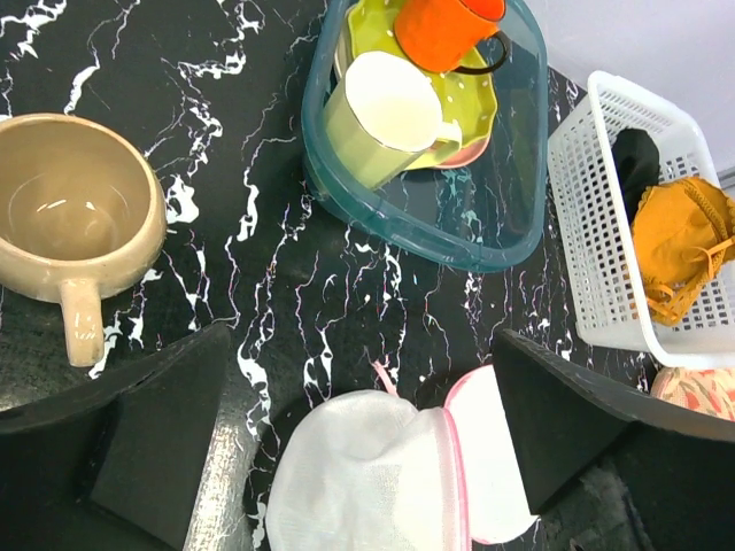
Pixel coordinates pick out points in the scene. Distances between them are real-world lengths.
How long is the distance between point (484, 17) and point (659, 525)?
471 millimetres

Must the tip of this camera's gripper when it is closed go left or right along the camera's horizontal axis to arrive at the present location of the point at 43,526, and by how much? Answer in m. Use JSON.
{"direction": "left", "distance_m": 0.048}

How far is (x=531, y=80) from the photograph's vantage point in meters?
0.503

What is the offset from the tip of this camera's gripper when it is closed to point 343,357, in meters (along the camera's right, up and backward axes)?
(-0.019, -0.047, -0.230)

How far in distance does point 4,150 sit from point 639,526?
291mm

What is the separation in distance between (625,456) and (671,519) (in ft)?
0.035

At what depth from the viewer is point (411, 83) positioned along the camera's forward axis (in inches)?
13.33

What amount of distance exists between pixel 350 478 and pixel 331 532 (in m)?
0.033

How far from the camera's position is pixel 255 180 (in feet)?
1.248

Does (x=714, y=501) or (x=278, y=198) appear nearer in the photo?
(x=714, y=501)

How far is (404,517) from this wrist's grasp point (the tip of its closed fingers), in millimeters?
138

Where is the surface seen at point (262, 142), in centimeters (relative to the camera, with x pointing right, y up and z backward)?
(-9.4, 12.1, -39.3)

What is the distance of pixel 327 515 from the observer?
0.255 m

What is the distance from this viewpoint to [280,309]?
36.2 cm

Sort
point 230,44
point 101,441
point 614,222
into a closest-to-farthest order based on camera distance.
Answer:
point 101,441, point 230,44, point 614,222

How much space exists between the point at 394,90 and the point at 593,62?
0.499 metres

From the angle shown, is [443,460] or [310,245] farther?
[310,245]

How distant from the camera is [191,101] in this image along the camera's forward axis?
0.369 meters

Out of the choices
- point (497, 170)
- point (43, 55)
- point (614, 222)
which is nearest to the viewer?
point (43, 55)

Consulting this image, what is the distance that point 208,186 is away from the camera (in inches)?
14.10

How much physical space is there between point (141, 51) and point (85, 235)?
0.551 ft

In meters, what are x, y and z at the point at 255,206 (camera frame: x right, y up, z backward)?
(-0.095, 0.062, -0.374)

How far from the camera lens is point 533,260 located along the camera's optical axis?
21.09 inches

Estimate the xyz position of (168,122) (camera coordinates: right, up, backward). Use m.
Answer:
(-0.161, 0.126, -0.356)

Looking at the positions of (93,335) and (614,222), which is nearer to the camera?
(93,335)

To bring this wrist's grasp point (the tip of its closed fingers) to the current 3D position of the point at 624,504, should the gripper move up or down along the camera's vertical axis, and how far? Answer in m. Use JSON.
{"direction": "down", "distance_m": 0.018}

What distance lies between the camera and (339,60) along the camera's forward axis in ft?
1.370
